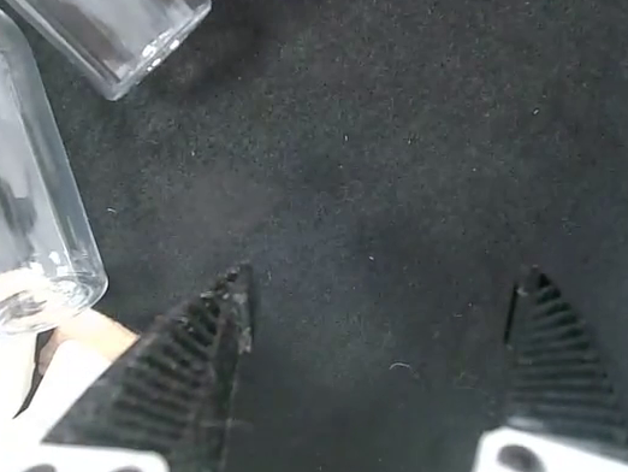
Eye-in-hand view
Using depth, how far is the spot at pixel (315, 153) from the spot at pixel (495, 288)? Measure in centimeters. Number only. 9.6
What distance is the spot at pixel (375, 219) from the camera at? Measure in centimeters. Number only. 20.9
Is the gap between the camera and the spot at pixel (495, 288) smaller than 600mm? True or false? True
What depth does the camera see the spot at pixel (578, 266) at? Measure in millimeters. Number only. 232
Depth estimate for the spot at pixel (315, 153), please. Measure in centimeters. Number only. 19.6
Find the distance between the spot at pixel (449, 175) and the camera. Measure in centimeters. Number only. 20.7
